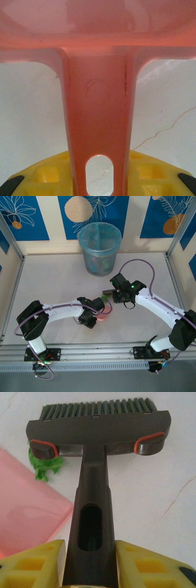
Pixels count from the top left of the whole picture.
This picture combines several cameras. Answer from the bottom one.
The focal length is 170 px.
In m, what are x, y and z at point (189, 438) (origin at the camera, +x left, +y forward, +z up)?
(-0.123, 0.230, 0.069)

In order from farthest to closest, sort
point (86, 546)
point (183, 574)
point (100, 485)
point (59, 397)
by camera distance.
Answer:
point (59, 397) → point (100, 485) → point (86, 546) → point (183, 574)

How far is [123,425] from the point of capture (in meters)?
0.165

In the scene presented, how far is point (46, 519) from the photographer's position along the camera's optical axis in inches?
9.17

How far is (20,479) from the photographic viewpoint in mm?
230

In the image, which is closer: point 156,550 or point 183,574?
point 183,574

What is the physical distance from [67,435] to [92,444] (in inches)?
1.23

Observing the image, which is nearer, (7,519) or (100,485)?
(100,485)

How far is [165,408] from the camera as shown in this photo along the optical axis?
0.228 m

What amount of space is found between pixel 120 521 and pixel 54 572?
0.577ft

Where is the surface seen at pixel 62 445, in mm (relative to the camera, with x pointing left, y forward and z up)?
(34, 154, 42)

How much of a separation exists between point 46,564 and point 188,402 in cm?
26.2

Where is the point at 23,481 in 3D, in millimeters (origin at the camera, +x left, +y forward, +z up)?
(106, 230, 12)

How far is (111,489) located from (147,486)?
0.164ft

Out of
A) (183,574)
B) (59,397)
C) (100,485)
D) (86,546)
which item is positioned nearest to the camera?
(183,574)

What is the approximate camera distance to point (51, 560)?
68 millimetres

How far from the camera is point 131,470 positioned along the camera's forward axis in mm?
231

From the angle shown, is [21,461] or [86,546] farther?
[21,461]

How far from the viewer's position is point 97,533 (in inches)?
3.57

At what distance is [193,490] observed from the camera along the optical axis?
234 millimetres

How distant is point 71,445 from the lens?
15.2 centimetres

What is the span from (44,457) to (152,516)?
164 mm

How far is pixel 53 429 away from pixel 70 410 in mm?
50
